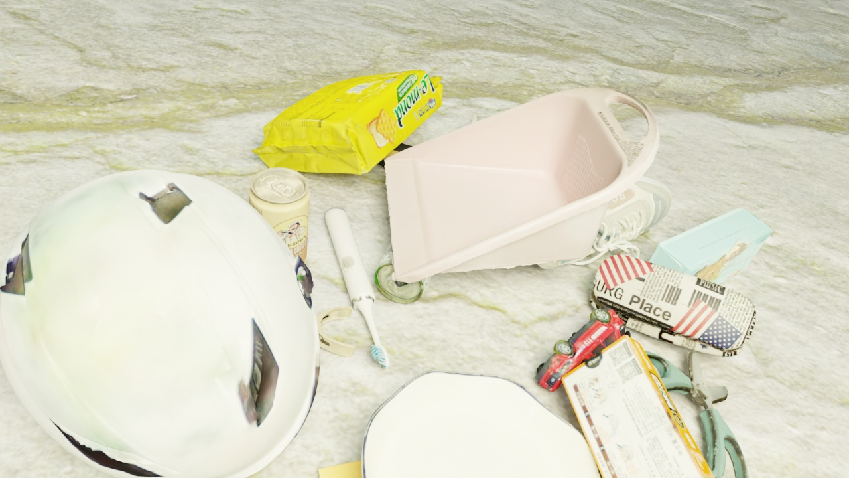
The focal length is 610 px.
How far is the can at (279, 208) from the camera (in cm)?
62.1
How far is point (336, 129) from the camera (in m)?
0.772
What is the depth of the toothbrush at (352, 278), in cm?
64.6
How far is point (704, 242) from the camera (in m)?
0.710
